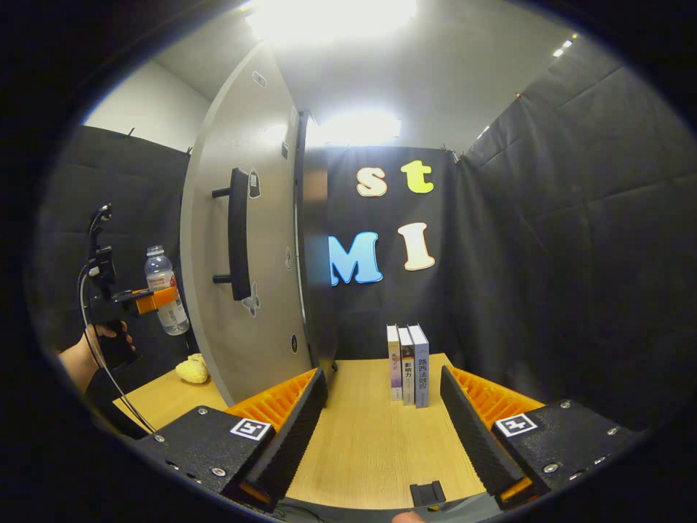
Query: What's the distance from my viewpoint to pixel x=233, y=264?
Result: 19.1 cm
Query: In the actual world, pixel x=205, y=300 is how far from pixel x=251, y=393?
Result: 14.6 cm
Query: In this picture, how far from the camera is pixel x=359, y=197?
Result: 126.7 cm
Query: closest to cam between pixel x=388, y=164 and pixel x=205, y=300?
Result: pixel x=205, y=300
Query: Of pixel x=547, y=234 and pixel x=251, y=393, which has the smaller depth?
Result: pixel x=251, y=393
